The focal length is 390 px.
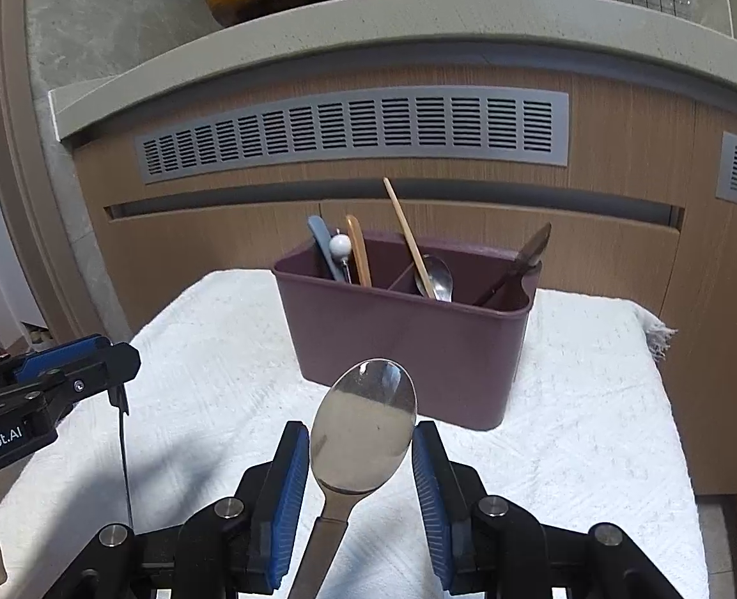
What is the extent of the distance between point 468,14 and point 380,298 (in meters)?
0.289

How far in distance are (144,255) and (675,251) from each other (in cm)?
79.6

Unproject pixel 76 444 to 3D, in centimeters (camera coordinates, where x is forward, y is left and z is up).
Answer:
(26.7, 26.7, -12.6)

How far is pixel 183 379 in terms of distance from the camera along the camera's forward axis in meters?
0.342

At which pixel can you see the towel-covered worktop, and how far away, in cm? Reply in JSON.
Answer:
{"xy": [587, 440], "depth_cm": 24.3}

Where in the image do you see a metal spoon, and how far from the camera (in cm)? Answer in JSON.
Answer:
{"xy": [363, 424], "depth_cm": 12.3}

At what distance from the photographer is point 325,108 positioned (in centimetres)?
40.7

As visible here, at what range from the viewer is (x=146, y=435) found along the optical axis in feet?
0.922

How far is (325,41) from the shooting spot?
1.130 feet

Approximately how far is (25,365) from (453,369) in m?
0.251

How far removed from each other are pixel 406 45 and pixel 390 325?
0.981 feet

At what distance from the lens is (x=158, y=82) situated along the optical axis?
413 mm

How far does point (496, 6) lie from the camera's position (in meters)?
0.280

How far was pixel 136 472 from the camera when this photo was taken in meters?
0.246

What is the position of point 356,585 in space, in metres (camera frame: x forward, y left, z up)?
(0.175, 0.006, -0.157)

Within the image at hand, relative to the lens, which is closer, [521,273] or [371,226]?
[521,273]

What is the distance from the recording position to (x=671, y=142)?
0.982 feet

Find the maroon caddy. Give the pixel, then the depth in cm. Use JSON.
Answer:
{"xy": [408, 344], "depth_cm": 25.6}

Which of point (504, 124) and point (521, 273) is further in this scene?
point (504, 124)

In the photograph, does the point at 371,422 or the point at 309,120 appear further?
the point at 309,120
